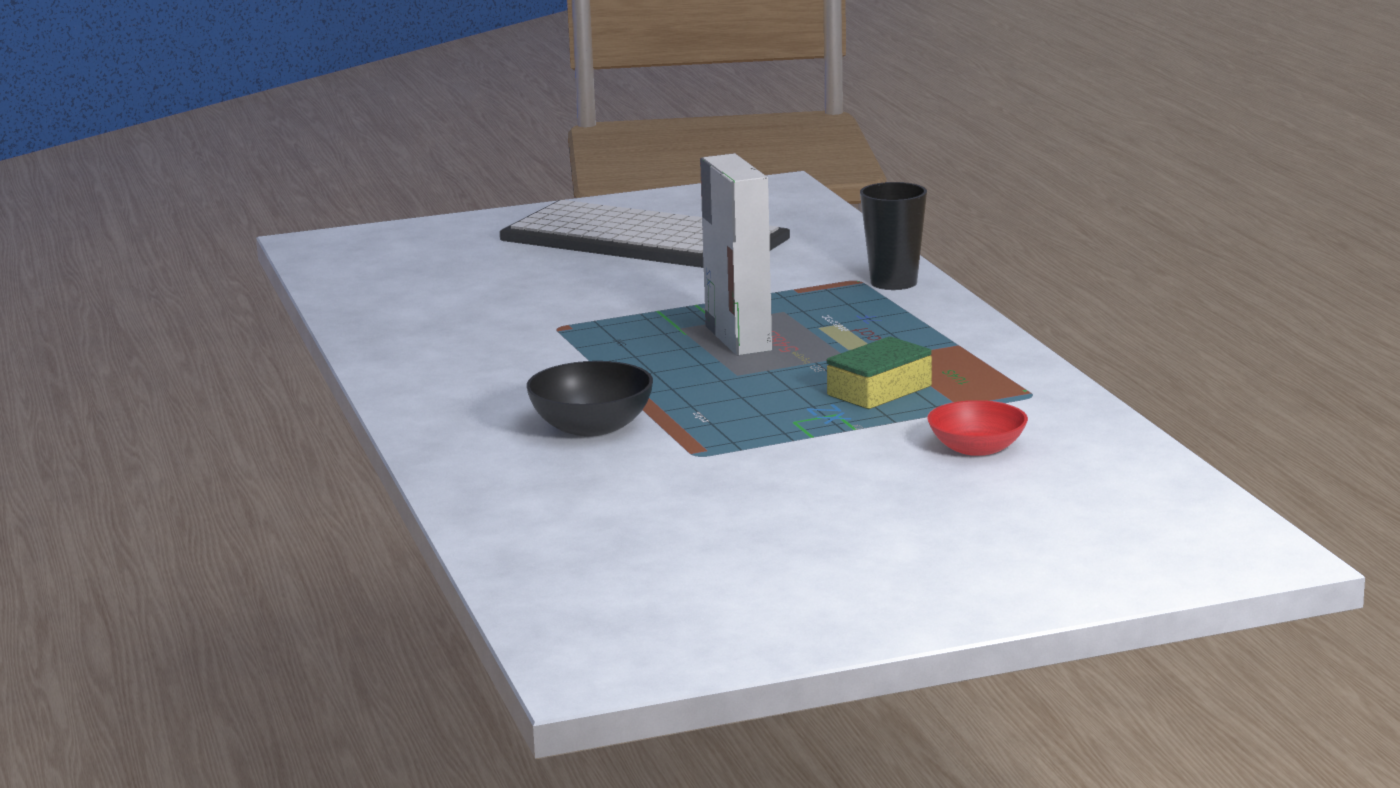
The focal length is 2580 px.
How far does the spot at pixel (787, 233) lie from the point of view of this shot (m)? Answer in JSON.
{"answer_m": 2.88}
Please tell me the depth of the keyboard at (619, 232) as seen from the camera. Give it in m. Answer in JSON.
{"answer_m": 2.87}
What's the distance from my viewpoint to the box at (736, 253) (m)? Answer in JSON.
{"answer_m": 2.50}
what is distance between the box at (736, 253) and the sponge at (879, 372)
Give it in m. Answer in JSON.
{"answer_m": 0.21}
